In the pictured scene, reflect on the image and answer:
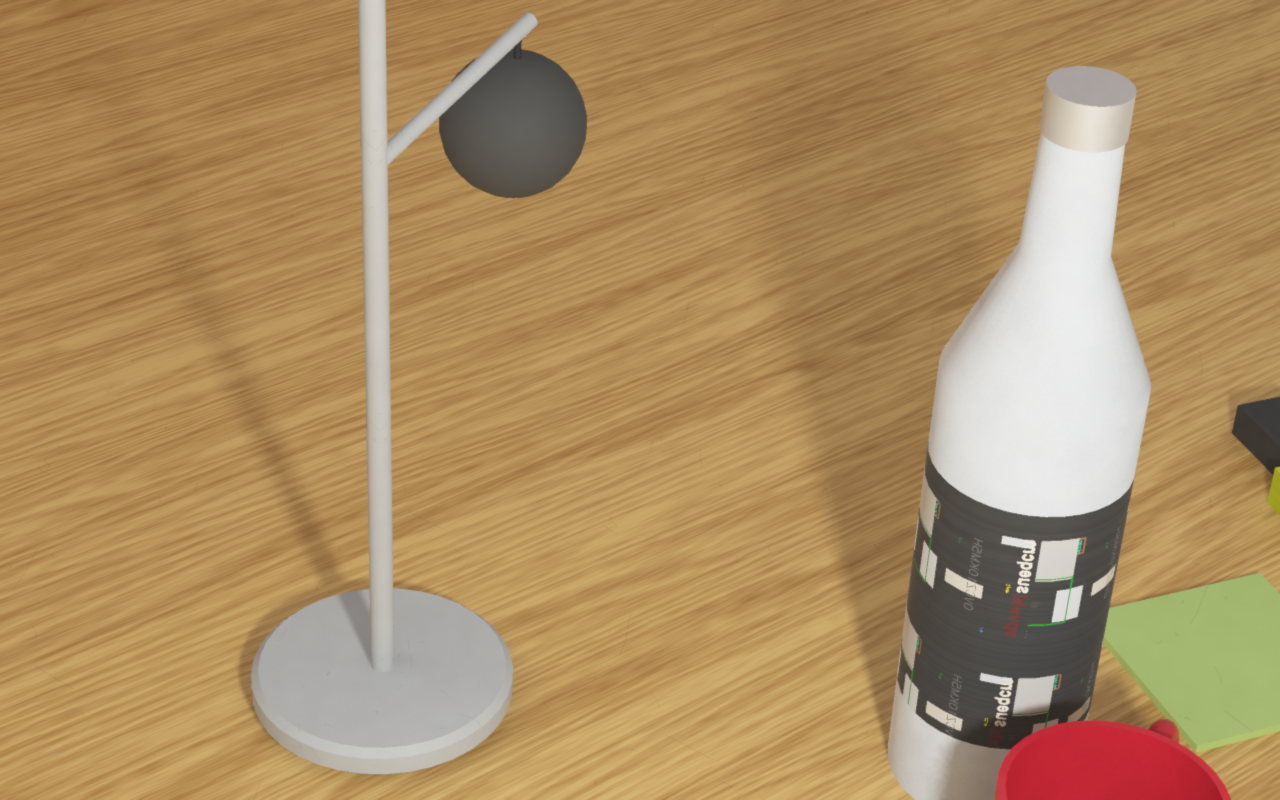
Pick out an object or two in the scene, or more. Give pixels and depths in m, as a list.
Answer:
- bottle (1026, 470): 0.875 m
- ball (516, 127): 0.925 m

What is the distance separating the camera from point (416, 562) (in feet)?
3.578

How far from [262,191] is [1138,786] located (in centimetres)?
64.7

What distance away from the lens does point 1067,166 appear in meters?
0.835

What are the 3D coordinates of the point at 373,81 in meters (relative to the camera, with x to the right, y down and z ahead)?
(-0.092, -0.110, 0.859)

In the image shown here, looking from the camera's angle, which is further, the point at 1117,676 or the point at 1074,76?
the point at 1117,676

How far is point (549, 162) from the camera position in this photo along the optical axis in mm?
935

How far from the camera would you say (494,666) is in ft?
3.324

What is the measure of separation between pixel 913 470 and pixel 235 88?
513mm

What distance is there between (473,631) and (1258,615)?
0.341 m

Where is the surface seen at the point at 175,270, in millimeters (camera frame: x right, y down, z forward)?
(-240, -67, 1284)

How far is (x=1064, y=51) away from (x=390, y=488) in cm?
73.4

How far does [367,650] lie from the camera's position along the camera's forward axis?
3.340 ft

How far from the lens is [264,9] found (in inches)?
60.86

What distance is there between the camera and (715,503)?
3.730 ft

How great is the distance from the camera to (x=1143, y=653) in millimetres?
1055

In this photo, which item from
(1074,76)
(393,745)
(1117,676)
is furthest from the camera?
(1117,676)
